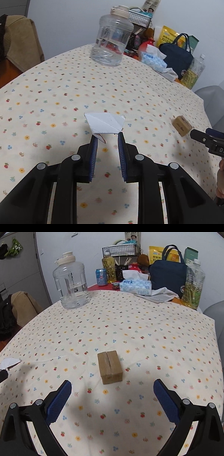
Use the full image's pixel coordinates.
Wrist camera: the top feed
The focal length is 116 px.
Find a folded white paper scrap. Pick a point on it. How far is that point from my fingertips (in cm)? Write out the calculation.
Where the fingertips would meet: pixel (106, 136), depth ~ 13.1 cm
Folded white paper scrap: pixel (104, 125), depth ~ 12.3 cm
Forward = object depth - fingertip depth = 12.3 - 13.1 = -0.8 cm
Right of the fingertips ~ -0.2 cm
Down from the fingertips ~ -1.5 cm
Total distance = sqrt(forward**2 + right**2 + down**2) = sqrt((-0.8)**2 + (-0.2)**2 + (-1.5)**2) = 1.7 cm
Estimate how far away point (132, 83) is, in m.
0.341
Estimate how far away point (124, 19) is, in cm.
29.2
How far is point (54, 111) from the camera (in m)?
0.186
